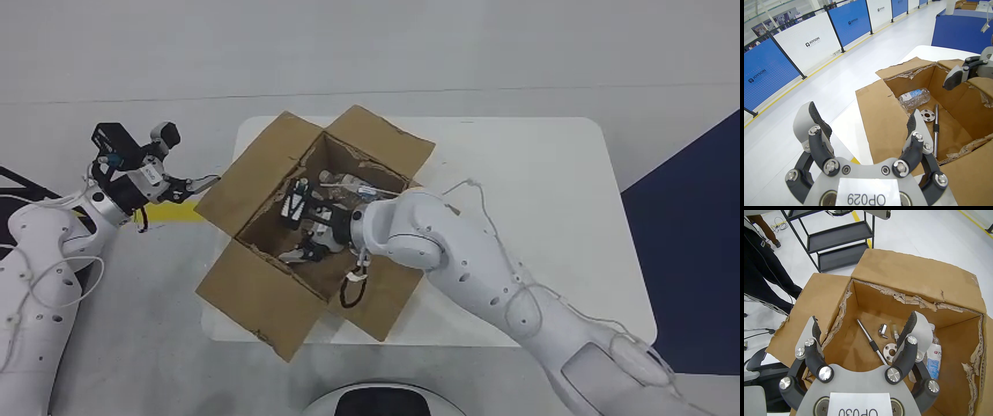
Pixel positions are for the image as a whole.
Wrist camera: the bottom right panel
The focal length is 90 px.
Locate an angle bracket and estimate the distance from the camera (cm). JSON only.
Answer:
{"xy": [883, 331], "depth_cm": 31.0}

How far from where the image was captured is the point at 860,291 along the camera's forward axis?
0.851ft

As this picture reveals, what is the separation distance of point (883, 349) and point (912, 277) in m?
0.226

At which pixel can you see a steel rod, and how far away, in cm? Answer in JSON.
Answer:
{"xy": [868, 335], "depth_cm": 31.8}

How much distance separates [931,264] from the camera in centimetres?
21.6

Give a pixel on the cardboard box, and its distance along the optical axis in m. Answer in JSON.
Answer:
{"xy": [891, 301], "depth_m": 0.256}

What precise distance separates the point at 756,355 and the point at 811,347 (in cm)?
91.3

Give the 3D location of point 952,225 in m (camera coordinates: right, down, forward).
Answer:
(1.699, -1.607, 1.491)

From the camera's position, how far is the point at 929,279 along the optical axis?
0.202 meters

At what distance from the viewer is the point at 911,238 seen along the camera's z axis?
4.601 ft

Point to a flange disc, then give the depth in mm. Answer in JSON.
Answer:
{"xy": [889, 351], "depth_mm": 300}

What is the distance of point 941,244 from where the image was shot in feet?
4.372

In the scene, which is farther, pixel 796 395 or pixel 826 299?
pixel 826 299

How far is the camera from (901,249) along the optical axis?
4.396ft

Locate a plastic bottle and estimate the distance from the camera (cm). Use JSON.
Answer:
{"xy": [933, 354], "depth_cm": 24.1}

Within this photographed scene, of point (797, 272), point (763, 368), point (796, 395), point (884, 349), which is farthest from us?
point (797, 272)

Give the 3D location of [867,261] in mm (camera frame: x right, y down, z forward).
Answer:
(13, -125, 238)

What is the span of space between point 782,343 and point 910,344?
0.247m

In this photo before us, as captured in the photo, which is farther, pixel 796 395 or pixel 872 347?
pixel 872 347

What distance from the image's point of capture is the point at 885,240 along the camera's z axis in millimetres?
1424

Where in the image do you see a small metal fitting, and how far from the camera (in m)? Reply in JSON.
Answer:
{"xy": [895, 331], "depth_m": 0.311}

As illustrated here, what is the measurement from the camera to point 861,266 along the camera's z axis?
0.234m

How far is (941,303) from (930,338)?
0.530 ft
